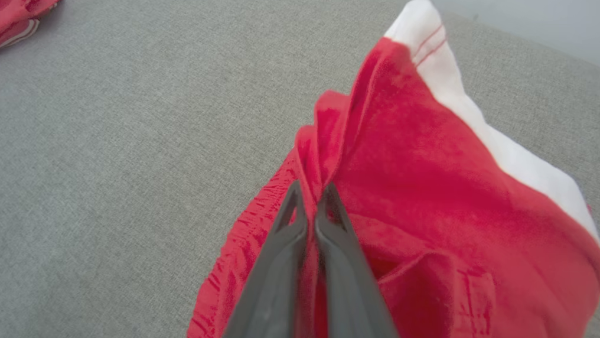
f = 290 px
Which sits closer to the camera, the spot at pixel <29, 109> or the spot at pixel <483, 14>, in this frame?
spot at pixel <29, 109>
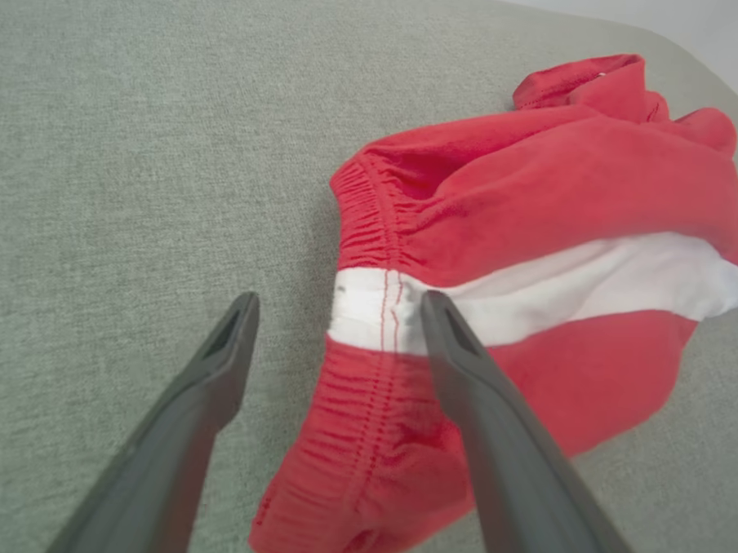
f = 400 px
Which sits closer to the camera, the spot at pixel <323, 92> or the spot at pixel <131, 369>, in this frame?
spot at pixel <131, 369>
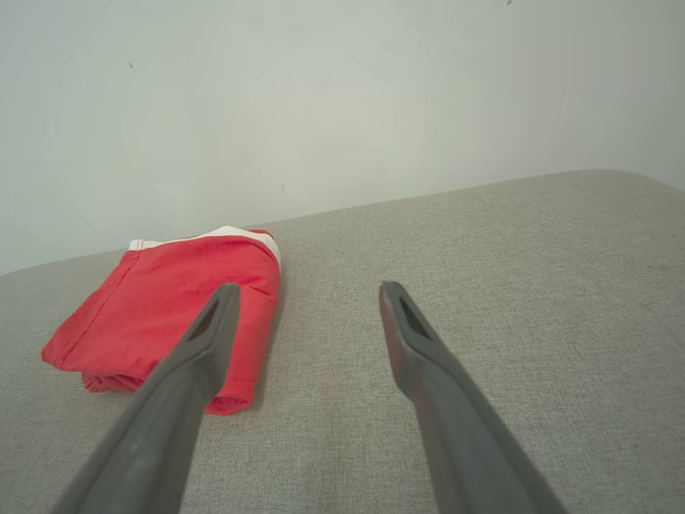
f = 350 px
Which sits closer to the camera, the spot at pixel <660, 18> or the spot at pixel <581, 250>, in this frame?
spot at pixel <581, 250>
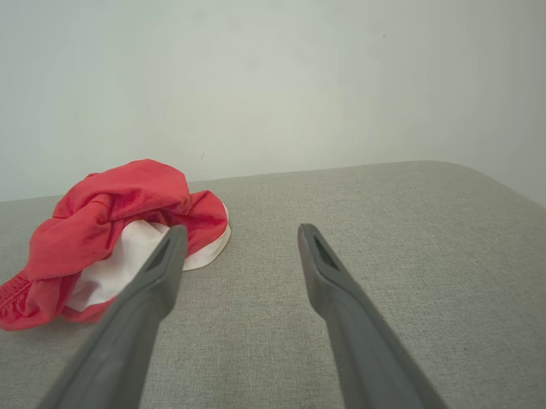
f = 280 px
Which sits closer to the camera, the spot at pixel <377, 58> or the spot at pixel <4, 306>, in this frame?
spot at pixel <4, 306>
